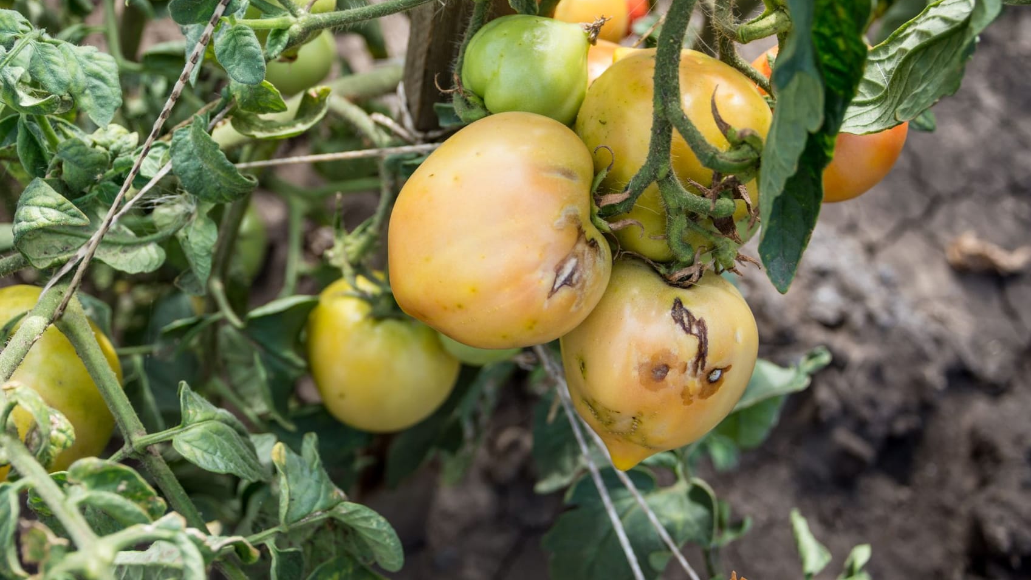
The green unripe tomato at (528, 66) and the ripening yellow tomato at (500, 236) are 6.8 cm apart.
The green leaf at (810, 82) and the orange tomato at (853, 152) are 13.0 cm apart.
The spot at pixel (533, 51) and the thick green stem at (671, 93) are 6.2 cm apart.
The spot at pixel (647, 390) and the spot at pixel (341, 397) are 22.5 cm apart.
